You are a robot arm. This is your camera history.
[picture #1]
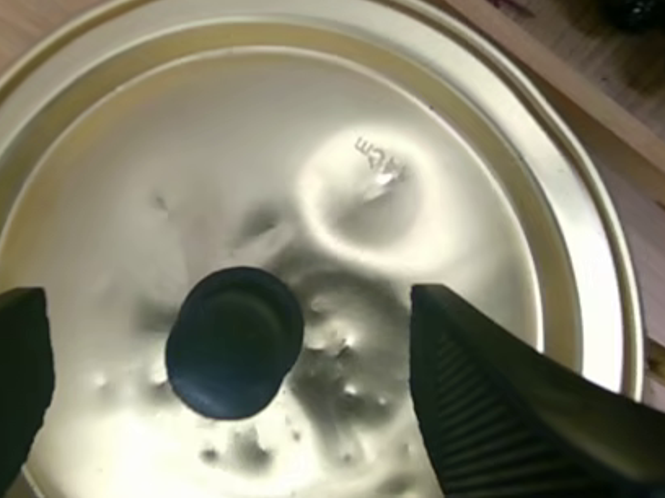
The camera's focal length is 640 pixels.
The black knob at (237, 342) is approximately 25 millimetres in width.
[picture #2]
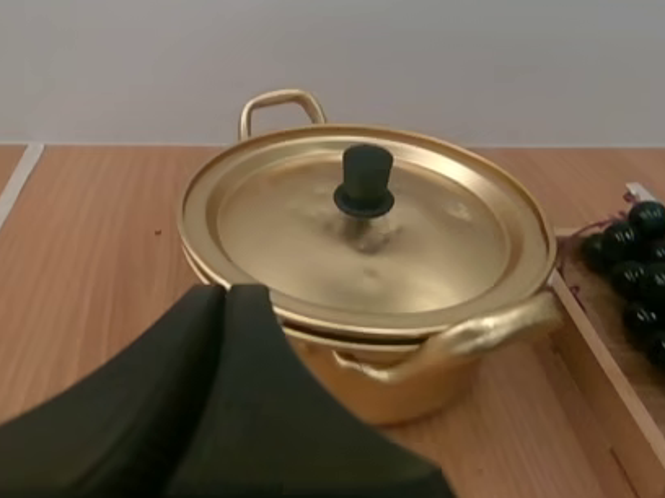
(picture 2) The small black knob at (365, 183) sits 280 millimetres from the camera.
